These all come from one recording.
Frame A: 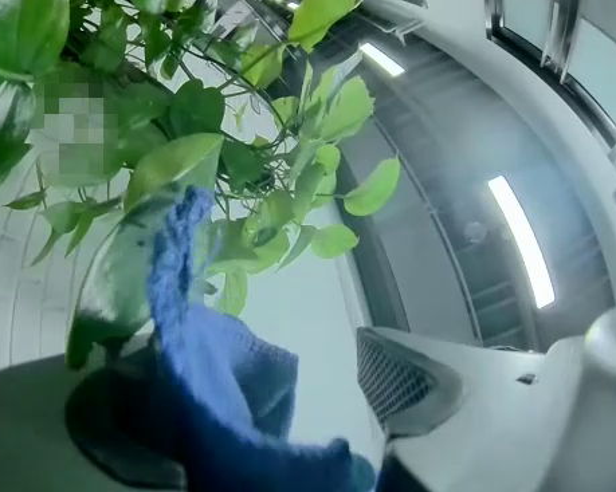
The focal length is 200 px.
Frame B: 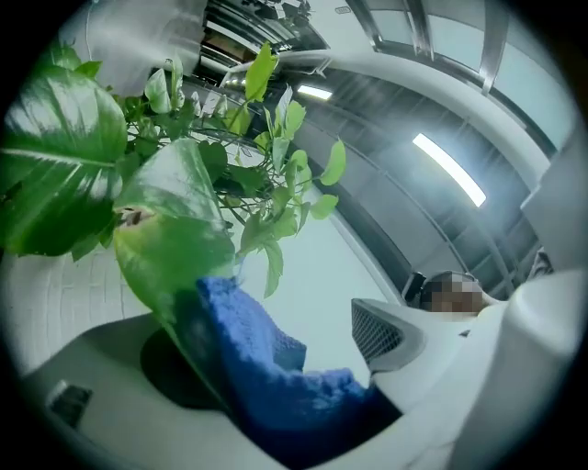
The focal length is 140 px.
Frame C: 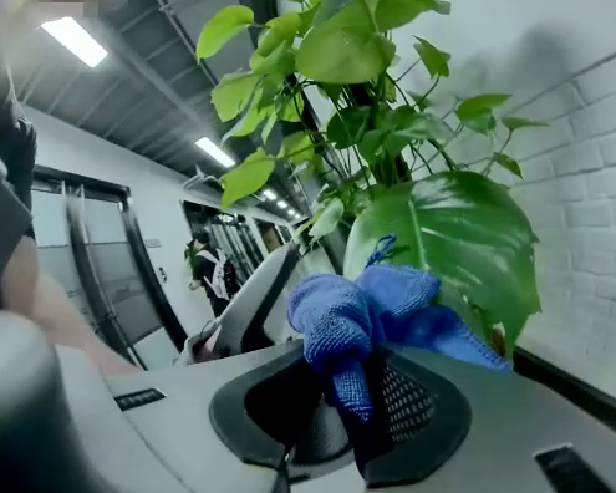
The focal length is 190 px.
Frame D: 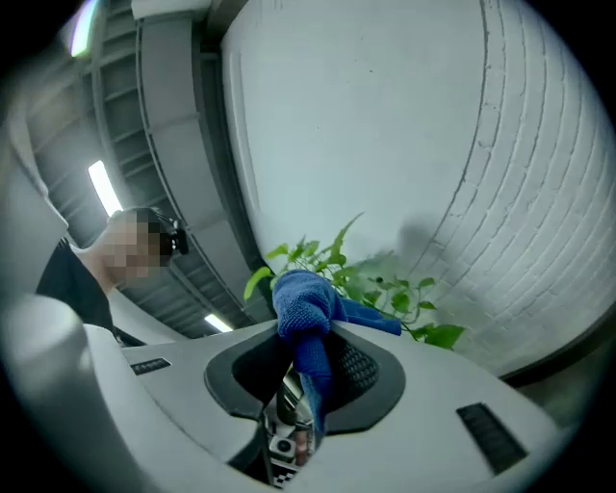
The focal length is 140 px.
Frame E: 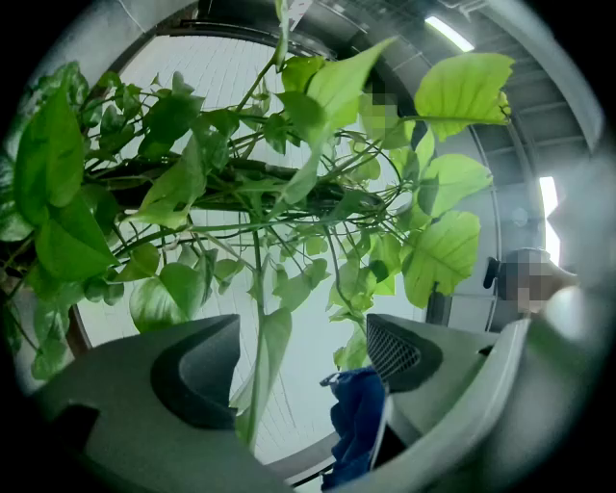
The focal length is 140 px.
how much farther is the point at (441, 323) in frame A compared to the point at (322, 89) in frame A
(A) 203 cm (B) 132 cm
(B) 132 cm
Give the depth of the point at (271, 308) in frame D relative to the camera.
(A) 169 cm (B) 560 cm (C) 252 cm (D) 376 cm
(D) 376 cm
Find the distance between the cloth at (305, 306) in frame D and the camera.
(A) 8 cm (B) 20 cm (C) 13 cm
(A) 8 cm
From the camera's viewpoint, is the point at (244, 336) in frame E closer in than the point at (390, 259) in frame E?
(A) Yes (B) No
(B) No
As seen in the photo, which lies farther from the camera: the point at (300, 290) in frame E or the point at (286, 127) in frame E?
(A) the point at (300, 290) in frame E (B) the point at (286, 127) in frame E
(A) the point at (300, 290) in frame E
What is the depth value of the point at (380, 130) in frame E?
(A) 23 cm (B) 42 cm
(A) 23 cm
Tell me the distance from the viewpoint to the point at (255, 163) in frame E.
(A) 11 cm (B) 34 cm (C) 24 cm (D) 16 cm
(C) 24 cm
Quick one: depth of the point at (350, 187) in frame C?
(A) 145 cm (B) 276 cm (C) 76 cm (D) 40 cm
(D) 40 cm
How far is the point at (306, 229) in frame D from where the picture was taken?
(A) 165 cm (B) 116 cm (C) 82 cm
(B) 116 cm
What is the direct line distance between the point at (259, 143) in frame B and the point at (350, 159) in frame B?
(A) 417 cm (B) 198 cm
(B) 198 cm
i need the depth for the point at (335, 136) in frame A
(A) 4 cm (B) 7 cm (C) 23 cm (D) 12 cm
(C) 23 cm
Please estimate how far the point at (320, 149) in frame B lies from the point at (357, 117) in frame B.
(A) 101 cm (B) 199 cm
(A) 101 cm
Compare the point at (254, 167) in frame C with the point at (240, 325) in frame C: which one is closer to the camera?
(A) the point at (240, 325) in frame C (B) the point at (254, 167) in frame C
(A) the point at (240, 325) in frame C
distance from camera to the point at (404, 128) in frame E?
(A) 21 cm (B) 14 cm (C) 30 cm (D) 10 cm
(A) 21 cm
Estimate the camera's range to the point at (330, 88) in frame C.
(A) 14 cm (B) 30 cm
(B) 30 cm
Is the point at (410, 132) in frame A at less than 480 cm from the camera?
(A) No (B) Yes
(B) Yes
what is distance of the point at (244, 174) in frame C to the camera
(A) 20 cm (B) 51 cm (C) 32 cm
(B) 51 cm
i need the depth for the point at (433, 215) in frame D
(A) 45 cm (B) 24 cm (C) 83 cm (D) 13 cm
(A) 45 cm
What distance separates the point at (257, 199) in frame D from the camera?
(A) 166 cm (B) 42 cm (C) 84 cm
(A) 166 cm
